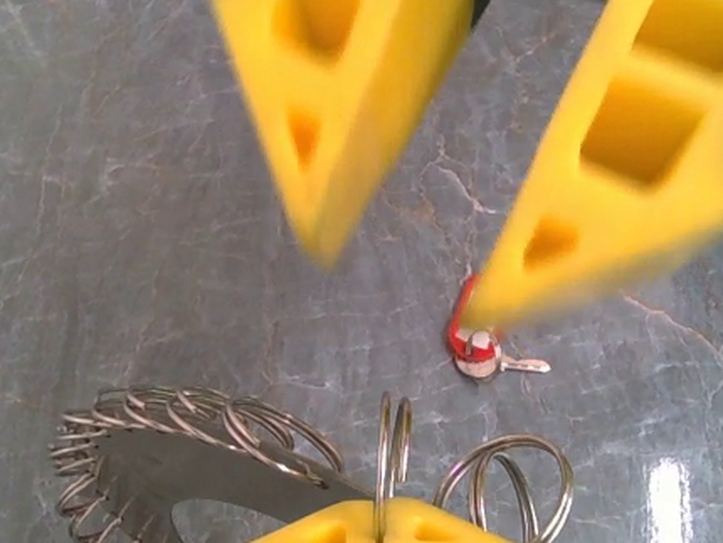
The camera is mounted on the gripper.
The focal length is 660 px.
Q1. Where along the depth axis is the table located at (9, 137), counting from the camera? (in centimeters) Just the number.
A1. 36.3

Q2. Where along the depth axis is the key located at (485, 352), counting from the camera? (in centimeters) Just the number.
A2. 27.7

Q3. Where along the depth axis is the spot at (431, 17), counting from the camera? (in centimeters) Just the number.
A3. 9.4

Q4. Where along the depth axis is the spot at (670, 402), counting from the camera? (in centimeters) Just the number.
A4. 26.6

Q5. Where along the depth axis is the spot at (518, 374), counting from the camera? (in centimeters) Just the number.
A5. 27.4

